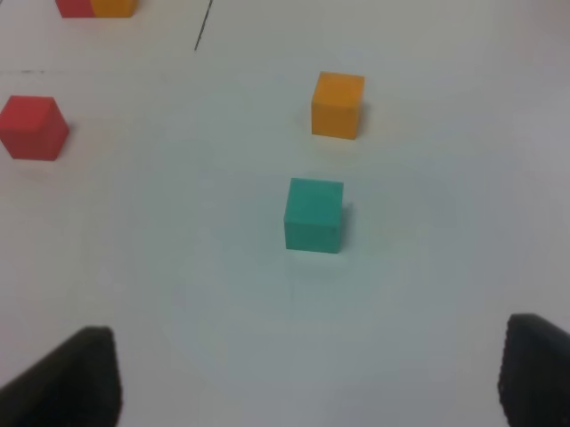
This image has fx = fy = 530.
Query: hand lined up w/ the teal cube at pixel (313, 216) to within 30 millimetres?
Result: No
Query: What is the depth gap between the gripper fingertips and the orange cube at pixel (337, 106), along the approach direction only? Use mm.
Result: Around 358 millimetres
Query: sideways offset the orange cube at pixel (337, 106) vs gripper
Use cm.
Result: 4.3 centimetres right
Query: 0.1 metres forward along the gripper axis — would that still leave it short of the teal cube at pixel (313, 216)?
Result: Yes
